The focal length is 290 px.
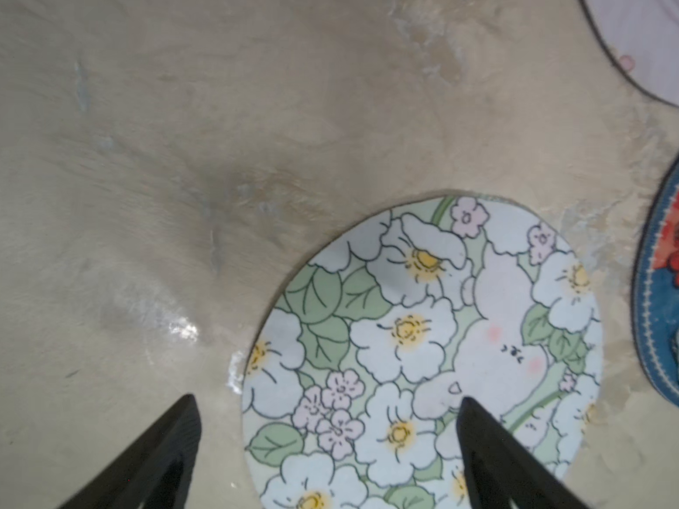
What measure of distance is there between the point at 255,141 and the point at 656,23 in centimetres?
16.6

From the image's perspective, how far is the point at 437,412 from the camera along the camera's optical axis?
0.137 metres

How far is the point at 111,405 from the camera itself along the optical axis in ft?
0.372

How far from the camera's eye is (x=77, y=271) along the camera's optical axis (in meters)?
0.102

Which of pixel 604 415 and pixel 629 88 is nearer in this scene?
pixel 629 88

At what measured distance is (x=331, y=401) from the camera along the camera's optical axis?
0.413 feet

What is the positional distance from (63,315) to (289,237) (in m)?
0.083

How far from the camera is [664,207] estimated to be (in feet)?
0.447

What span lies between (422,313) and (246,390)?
0.078m

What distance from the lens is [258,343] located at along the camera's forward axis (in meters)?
0.115

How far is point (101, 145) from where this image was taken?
0.312 ft

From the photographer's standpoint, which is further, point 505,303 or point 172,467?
point 505,303

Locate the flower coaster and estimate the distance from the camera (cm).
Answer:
(420,337), 12.8 cm

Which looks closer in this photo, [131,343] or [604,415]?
[131,343]

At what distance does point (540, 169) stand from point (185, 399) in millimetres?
157

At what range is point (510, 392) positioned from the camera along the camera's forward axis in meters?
0.143

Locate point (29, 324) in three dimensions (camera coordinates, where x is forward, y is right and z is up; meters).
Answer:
(0.103, -0.108, -0.023)

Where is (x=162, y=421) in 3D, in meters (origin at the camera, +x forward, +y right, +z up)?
(0.082, -0.049, -0.043)
